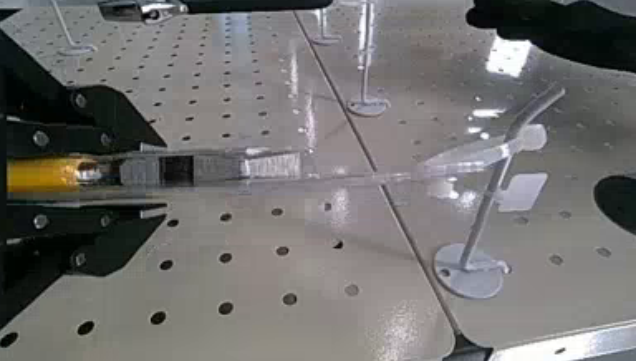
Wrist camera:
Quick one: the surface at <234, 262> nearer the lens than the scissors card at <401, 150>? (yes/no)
The camera can't see the scissors card from here.

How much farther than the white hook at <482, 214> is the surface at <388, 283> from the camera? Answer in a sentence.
The distance from the camera to the surface at <388, 283> minus the distance to the white hook at <482, 214> comes out to 0.9 inches.

